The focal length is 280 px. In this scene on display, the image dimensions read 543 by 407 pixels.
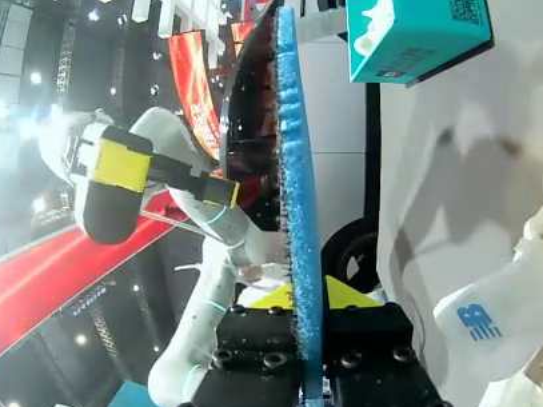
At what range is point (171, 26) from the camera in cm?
570.9

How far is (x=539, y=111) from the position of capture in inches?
6.82

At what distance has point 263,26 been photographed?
2.31m

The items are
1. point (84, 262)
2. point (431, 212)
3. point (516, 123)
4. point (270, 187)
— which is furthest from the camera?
point (84, 262)

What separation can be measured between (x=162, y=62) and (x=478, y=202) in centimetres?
697.6

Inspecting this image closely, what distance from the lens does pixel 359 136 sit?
238.7 centimetres

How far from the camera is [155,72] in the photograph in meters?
5.79

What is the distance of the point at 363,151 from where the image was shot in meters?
2.41

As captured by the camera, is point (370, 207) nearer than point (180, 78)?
Yes

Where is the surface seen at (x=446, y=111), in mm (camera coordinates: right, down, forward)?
(293, -153, 394)

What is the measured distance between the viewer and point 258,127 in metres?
2.66

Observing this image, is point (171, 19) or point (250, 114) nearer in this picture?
point (250, 114)

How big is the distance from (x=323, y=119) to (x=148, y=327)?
6.00m

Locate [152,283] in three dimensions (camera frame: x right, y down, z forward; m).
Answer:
(-2.816, 1.895, 6.063)

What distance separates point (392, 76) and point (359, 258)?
92.38 inches

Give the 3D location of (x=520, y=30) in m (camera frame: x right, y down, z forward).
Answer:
(0.258, -0.181, 0.167)

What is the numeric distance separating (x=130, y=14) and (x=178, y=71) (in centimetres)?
194.5

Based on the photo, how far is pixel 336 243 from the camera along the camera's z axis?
2629mm

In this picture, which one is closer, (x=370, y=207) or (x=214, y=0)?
(x=370, y=207)

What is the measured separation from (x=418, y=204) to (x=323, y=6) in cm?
240.0

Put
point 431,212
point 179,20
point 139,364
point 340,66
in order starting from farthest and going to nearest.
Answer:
1. point 179,20
2. point 139,364
3. point 340,66
4. point 431,212

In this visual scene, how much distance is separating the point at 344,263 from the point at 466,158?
2453 millimetres

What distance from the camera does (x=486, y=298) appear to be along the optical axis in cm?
10.9
